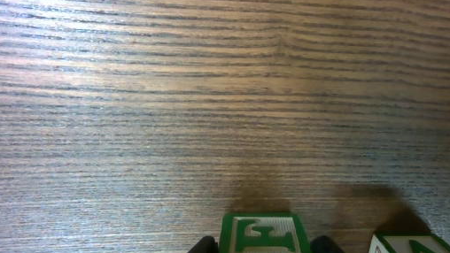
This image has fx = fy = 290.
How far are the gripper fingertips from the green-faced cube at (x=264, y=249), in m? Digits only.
0.006
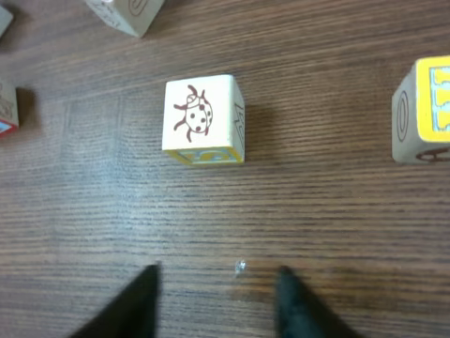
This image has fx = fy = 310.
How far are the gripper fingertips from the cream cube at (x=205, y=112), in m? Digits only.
0.064
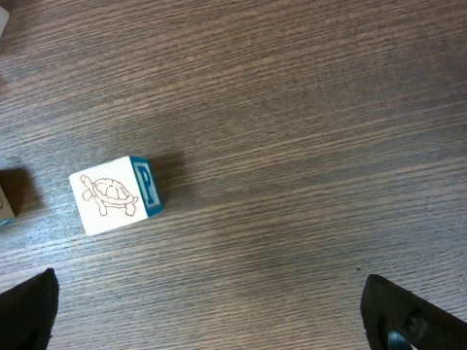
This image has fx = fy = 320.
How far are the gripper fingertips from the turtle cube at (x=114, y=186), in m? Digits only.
0.070
